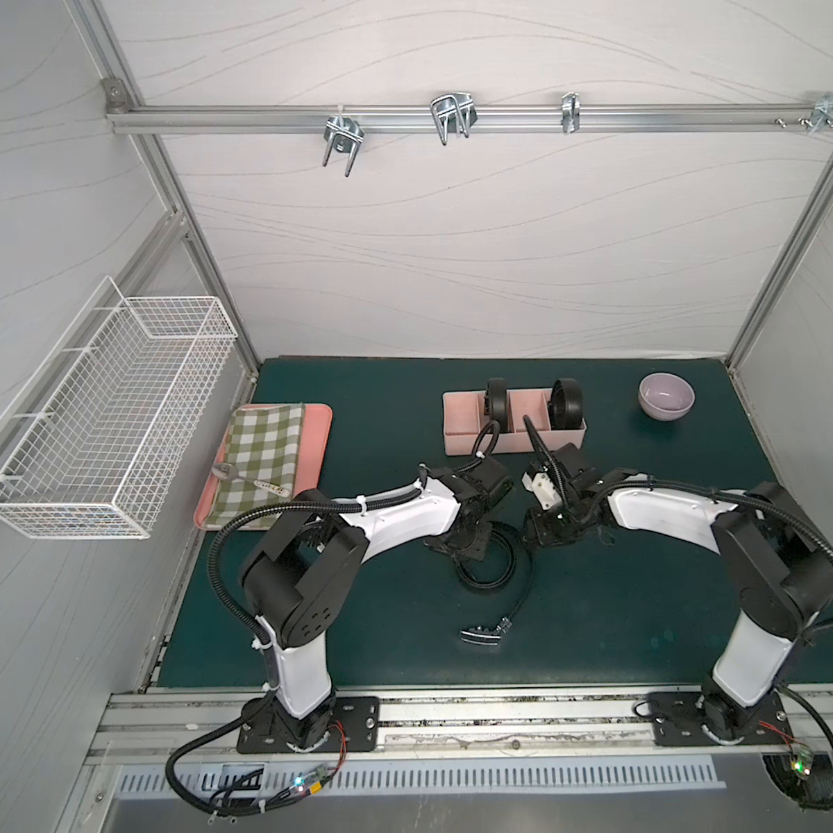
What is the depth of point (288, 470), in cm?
102.9
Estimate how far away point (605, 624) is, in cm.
84.2
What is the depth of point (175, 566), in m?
0.955
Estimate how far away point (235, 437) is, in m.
1.082
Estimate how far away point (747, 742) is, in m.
0.735
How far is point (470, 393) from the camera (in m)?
1.087
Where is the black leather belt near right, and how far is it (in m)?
(495, 404), 0.985 m
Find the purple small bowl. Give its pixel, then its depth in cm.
(662, 396), 113.8 cm
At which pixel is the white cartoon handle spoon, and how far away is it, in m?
(224, 470), 1.001 m
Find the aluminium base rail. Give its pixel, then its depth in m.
(153, 724), 0.761 m
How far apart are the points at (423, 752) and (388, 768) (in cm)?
5.3
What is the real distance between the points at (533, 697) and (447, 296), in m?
0.788
